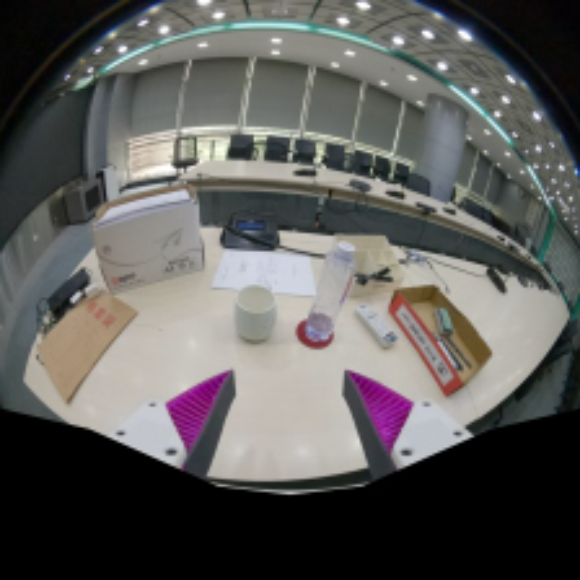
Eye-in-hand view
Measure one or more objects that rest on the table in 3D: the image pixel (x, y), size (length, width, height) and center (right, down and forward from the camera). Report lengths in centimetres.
- white ceramic cup: [255, 309]; [9.2, 8.4, 9.9]; [-7.5, 5.7, 48.4] cm
- white remote control: [368, 317]; [13.9, 4.8, 2.6]; [22.2, 9.8, 55.7] cm

